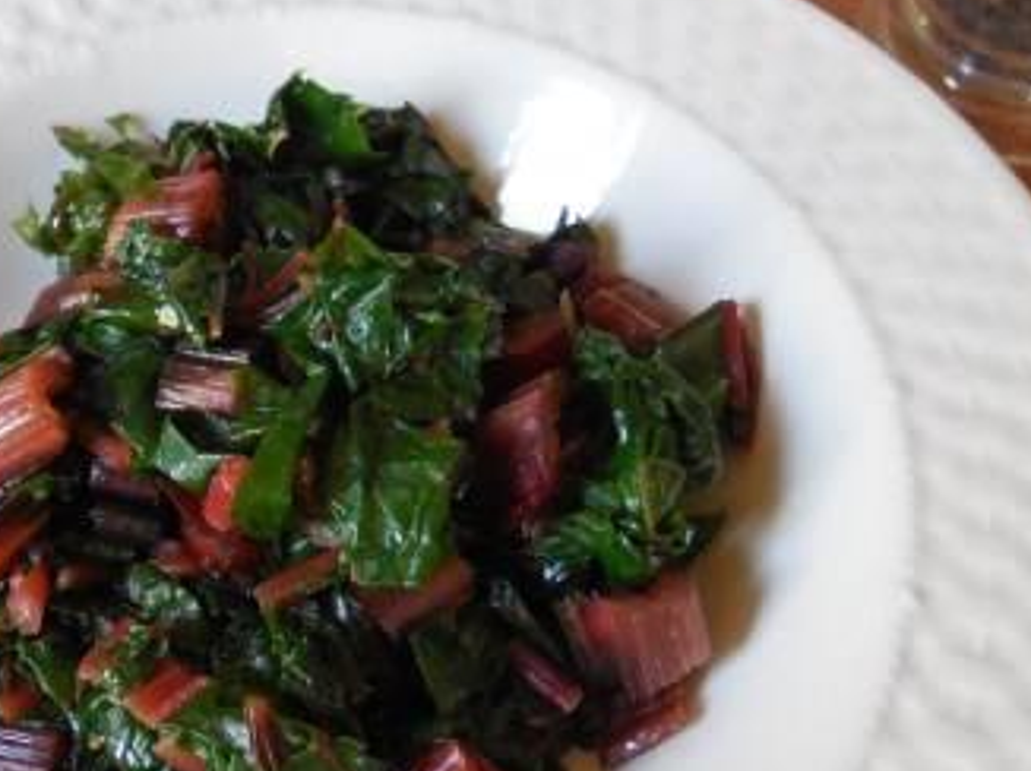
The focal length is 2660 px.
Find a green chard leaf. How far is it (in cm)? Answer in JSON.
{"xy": [637, 469], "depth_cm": 35.6}
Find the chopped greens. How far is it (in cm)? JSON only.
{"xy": [270, 532], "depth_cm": 34.9}
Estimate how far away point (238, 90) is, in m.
0.412
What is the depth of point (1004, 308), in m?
0.363
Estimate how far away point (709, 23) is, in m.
0.403
